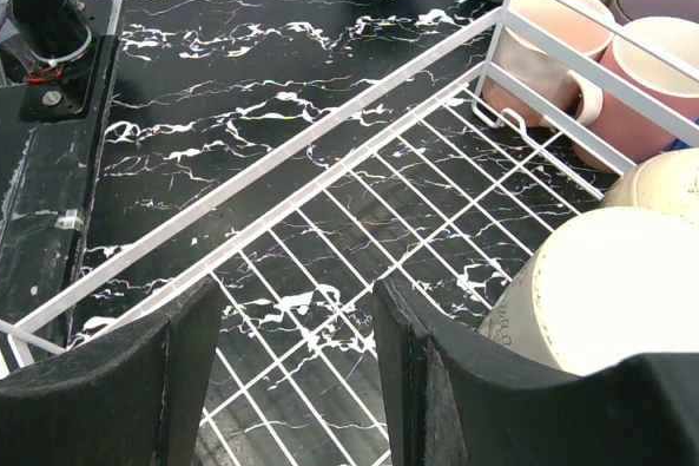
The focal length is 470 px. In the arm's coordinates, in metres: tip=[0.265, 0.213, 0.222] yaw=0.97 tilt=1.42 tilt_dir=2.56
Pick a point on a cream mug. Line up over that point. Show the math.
Cream mug: pixel (606, 295)
Spot straight below the gripper: (322, 407)
Error right in the picture ≈ 0.124 m
Error up in the picture ≈ 0.012 m
Picture right, in the arm's axes = (cos(yaw), sin(yaw)) = (cos(0.97), sin(0.97)) = (0.565, 0.825)
Picture up, in the arm's axes = (-sin(yaw), cos(yaw)) = (-0.825, 0.565)
Move = error right × picture right + error up × picture up = 0.124 × (0.565, 0.825) + 0.012 × (-0.825, 0.565) = (0.060, 0.109) m
New position = tip + move = (0.265, 0.213) + (0.060, 0.109) = (0.325, 0.322) m
Distance to move = √(0.060² + 0.109²) = 0.124 m
Lined up before the move (within 0.02 m)? 0.124 ≥ 0.02, so no
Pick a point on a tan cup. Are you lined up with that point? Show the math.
Tan cup: pixel (540, 71)
Spot straight below the gripper: (322, 407)
Error right in the picture ≈ 0.179 m
Error up in the picture ≈ 0.236 m
Picture right, in the arm's axes = (cos(yaw), sin(yaw)) = (cos(0.97), sin(0.97)) = (0.565, 0.825)
Picture up, in the arm's axes = (-sin(yaw), cos(yaw)) = (-0.825, 0.565)
Move = error right × picture right + error up × picture up = 0.179 × (0.565, 0.825) + 0.236 × (-0.825, 0.565) = (-0.094, 0.281) m
New position = tip + move = (0.265, 0.213) + (-0.094, 0.281) = (0.171, 0.494) m
Distance to move = √((-0.094)² + 0.281²) = 0.296 m
Lined up (within 0.02 m)? 0.296 ≥ 0.02, so no
